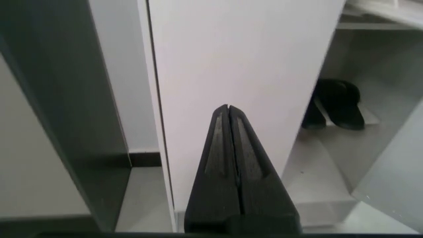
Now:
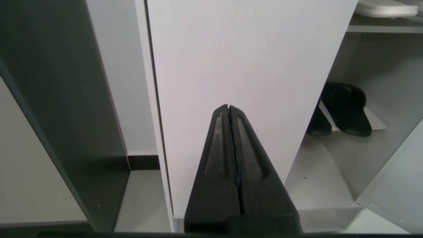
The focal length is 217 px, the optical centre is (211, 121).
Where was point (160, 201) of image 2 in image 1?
[161, 197]
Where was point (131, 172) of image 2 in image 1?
[133, 169]
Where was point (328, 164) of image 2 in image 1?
[325, 159]
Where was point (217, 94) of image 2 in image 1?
[215, 90]
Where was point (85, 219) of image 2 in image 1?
[88, 213]
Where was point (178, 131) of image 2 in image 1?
[178, 126]
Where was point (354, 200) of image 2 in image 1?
[350, 193]
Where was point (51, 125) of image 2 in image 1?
[56, 121]
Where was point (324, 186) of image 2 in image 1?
[321, 180]
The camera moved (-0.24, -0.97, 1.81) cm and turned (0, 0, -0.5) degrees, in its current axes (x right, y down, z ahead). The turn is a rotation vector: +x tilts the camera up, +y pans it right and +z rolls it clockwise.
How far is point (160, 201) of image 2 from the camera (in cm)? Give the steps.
Match in image 1: (161, 197)
Lens distortion: small
With the camera's turn undone = (161, 197) rotated by (0, 0, 0.5) degrees = (160, 197)
Disparity in y = 197 - 201 = -4 px, too small to triangulate
Depth ≈ 74.5 cm
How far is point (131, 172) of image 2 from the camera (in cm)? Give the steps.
Match in image 1: (133, 169)
Lens distortion: small
With the camera's turn undone = (133, 169) rotated by (0, 0, 0.5) degrees = (133, 168)
Disparity in y = 168 - 172 = -4 px, too small to triangulate
Depth ≈ 82.4 cm
